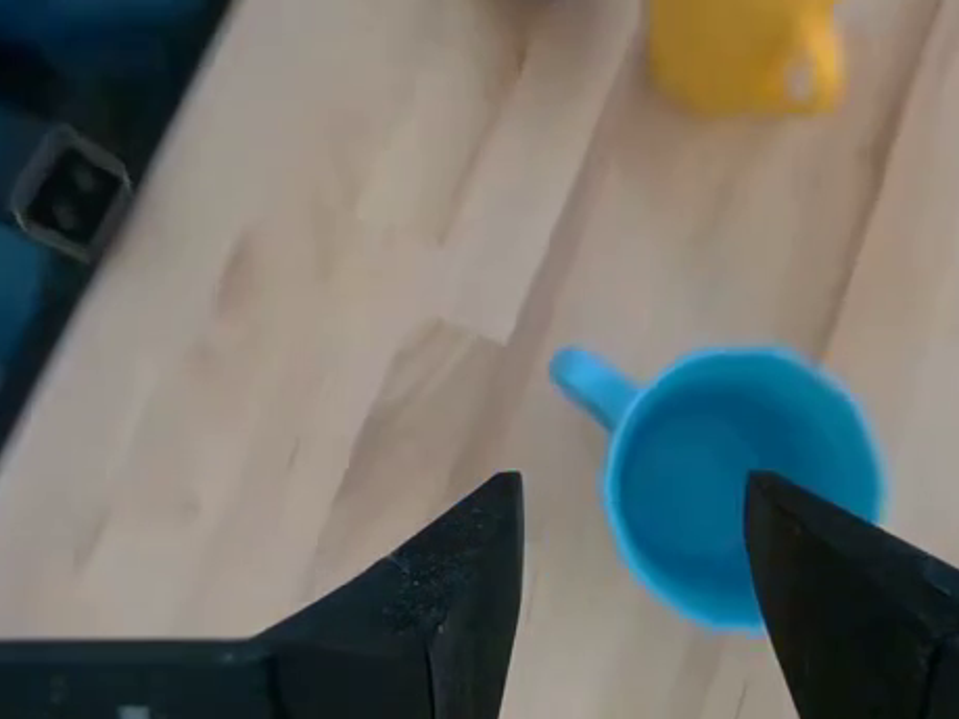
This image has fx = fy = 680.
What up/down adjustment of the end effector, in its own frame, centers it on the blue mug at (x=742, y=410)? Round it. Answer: The gripper should go 2 in down.
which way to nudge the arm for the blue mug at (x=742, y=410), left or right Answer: Should be right.
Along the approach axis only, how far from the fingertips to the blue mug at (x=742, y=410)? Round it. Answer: 6 in more.
